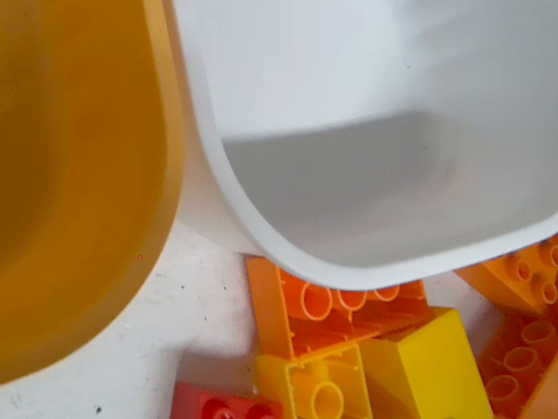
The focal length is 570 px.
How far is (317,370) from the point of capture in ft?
0.697

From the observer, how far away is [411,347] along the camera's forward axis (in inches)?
8.65

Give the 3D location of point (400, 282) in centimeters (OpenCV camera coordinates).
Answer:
(3.1, 1.7, 17.4)

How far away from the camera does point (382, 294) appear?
23.0 centimetres

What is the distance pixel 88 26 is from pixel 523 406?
0.205 metres

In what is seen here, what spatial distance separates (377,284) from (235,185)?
0.049 m

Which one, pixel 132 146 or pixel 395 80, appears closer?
pixel 132 146

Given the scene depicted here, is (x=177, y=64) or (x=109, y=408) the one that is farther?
(x=109, y=408)

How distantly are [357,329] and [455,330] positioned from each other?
0.116 feet

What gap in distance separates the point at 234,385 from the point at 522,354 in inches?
4.80

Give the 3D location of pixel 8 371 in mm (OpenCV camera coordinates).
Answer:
(-55, 31, 112)

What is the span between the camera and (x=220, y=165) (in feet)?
0.468

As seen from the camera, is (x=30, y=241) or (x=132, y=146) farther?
(x=30, y=241)

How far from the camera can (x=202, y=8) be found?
21.6cm

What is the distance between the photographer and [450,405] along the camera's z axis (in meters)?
0.227

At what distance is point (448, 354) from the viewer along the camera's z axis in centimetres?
22.9

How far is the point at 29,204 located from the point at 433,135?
0.177 meters

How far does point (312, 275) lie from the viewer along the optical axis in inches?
6.16

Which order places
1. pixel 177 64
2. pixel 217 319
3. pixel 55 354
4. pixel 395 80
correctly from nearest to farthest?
pixel 55 354, pixel 177 64, pixel 217 319, pixel 395 80

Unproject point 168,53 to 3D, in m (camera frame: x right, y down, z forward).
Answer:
(-0.028, -0.036, 0.137)

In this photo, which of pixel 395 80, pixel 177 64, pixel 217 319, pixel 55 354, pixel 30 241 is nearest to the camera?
pixel 55 354

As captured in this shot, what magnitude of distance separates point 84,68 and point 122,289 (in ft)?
0.246

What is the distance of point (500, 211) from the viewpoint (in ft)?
0.732
